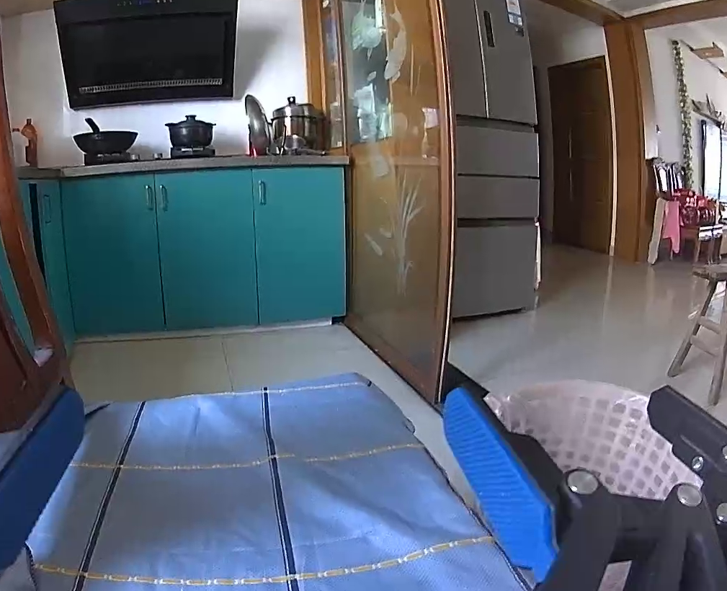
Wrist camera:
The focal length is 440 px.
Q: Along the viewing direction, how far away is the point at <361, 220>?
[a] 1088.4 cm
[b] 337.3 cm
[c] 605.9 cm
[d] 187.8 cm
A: [d]
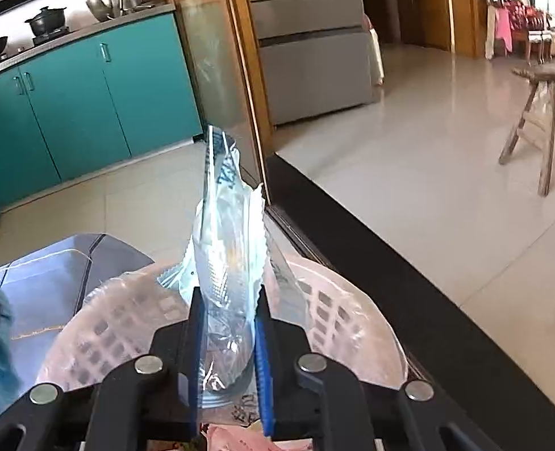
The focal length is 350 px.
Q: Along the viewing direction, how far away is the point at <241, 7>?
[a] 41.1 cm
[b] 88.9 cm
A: [b]
